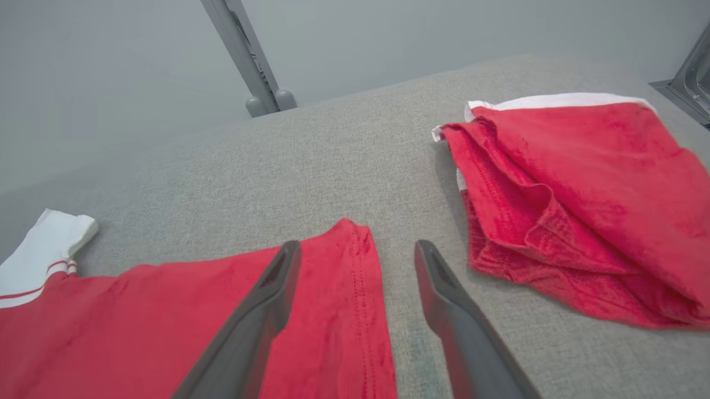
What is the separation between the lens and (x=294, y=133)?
31.7cm

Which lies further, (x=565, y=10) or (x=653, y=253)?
(x=565, y=10)

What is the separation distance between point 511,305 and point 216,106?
0.709m

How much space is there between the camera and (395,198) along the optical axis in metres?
0.221

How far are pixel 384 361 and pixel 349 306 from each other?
0.119ft

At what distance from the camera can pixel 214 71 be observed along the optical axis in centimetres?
61.0

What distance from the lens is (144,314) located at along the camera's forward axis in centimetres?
18.7

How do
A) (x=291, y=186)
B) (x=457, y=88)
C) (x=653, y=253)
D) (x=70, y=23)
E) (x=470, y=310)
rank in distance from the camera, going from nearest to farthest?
(x=470, y=310), (x=653, y=253), (x=291, y=186), (x=457, y=88), (x=70, y=23)

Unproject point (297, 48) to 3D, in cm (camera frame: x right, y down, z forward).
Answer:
(-11.6, -30.3, 58.9)

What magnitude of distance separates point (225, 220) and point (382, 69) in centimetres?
52.0

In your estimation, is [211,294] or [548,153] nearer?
[548,153]

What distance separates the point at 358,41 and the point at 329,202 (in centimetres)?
47.9

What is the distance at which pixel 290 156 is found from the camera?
28.6 cm

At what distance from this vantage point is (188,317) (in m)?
0.181

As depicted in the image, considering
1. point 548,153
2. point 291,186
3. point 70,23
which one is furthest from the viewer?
point 70,23

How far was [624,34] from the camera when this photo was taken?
1.958 feet

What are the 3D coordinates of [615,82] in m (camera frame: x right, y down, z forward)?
(0.263, -0.119, 0.286)

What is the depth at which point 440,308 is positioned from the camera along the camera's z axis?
0.078m

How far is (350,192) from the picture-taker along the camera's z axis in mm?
235

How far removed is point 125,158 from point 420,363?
0.430 m

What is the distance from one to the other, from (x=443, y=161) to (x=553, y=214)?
11.5 cm

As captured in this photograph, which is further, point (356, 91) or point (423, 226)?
point (356, 91)

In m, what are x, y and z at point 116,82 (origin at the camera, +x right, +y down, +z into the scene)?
(-0.510, -0.250, 0.604)
